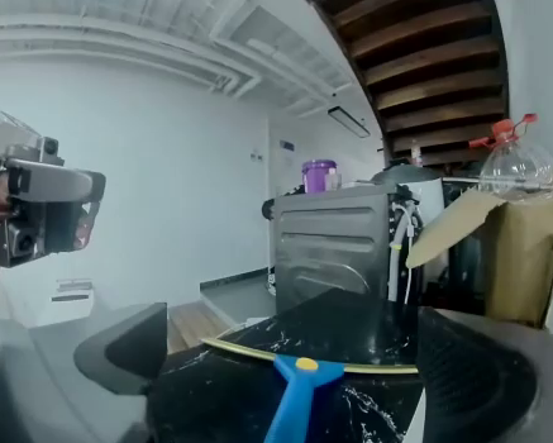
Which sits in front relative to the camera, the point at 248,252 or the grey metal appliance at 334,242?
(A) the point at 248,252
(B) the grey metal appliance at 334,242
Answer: (B) the grey metal appliance at 334,242
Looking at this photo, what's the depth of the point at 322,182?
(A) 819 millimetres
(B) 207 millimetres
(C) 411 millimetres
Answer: (A) 819 millimetres
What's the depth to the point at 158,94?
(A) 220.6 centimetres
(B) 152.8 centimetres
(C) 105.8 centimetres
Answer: (B) 152.8 centimetres
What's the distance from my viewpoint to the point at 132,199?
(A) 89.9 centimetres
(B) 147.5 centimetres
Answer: (B) 147.5 centimetres
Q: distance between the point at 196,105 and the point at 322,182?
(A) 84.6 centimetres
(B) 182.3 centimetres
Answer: (B) 182.3 centimetres
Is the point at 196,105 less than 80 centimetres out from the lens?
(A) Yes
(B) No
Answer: (B) No
